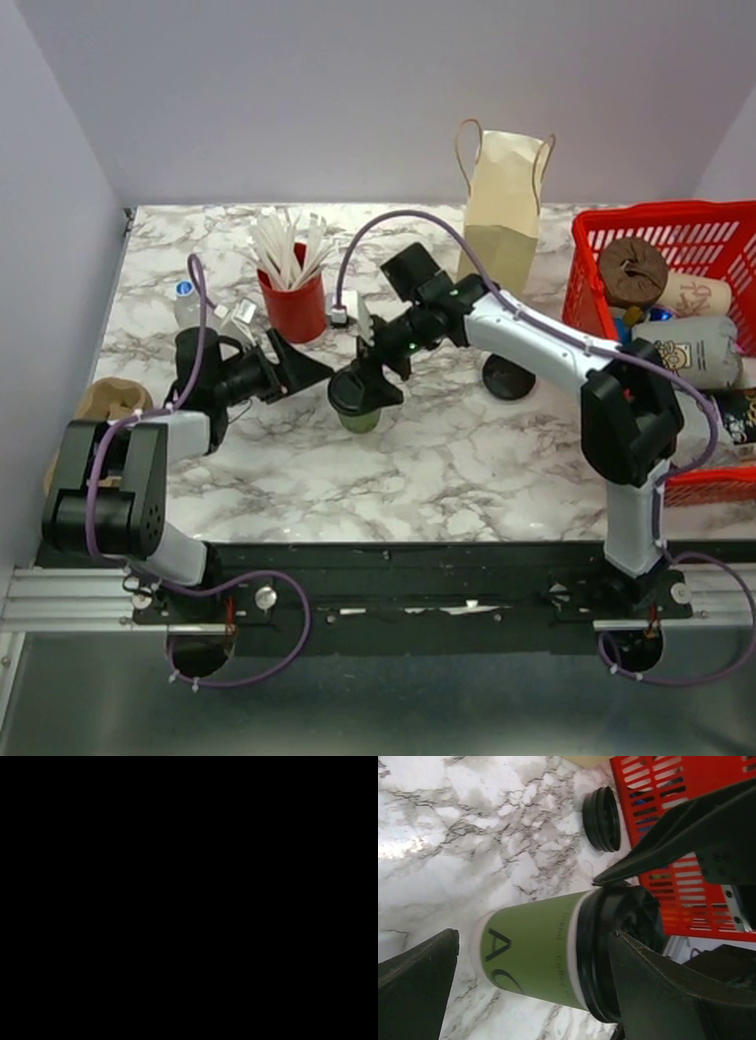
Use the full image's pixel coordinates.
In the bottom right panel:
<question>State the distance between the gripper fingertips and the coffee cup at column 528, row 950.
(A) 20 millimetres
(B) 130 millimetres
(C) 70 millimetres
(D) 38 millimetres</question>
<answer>(D)</answer>
